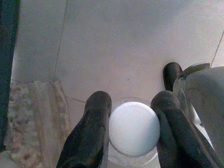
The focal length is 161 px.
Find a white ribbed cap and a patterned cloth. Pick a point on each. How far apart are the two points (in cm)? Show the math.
White ribbed cap: pixel (133, 127), depth ≈ 8.0 cm
Patterned cloth: pixel (33, 122), depth ≈ 70.4 cm
Difference in the image plane ≈ 40.7 cm
Depth difference = 70.4 - 8.0 = 62.4 cm
Distance = √(difference in the image plane² + depth difference²) = √(40.7² + 62.4²) = 74.5 cm
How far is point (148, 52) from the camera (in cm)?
59.1
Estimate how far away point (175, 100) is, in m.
0.090
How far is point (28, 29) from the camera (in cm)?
63.6
